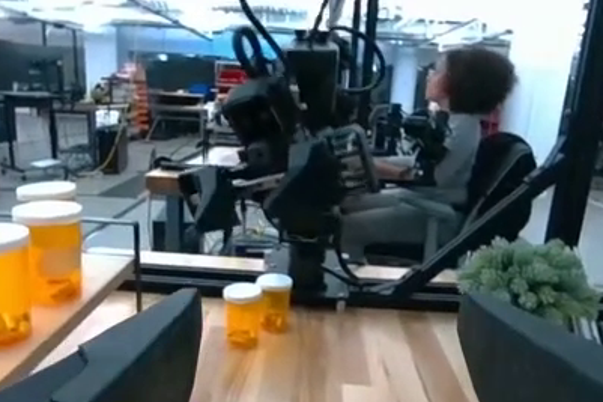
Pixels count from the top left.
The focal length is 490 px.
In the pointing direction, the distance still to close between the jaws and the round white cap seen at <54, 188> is 28.2 cm.
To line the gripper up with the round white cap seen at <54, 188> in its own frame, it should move 20.6 cm to the left and 4.7 cm down.
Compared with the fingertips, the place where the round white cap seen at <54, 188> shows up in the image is higher.
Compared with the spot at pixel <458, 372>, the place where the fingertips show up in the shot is higher.
